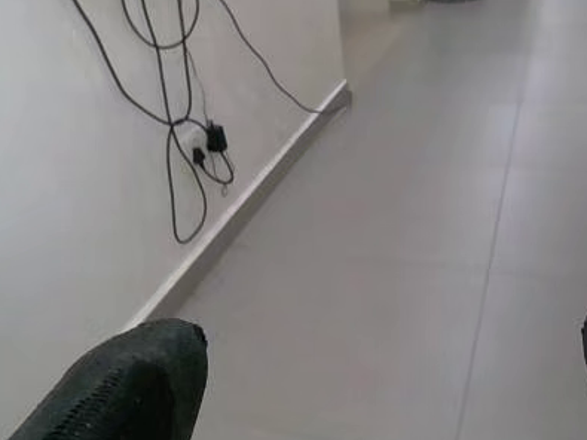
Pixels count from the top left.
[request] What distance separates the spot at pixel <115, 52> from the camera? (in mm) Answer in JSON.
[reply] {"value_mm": 1078}
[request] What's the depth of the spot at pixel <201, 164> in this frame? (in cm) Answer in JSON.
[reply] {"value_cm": 135.4}
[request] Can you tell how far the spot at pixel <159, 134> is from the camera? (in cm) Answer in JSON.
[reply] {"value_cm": 121.8}
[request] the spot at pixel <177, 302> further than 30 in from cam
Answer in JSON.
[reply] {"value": true}
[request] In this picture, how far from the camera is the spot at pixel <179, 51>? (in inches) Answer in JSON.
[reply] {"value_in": 49.2}
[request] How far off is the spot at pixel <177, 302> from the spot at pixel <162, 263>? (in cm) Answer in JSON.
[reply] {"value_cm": 9.5}
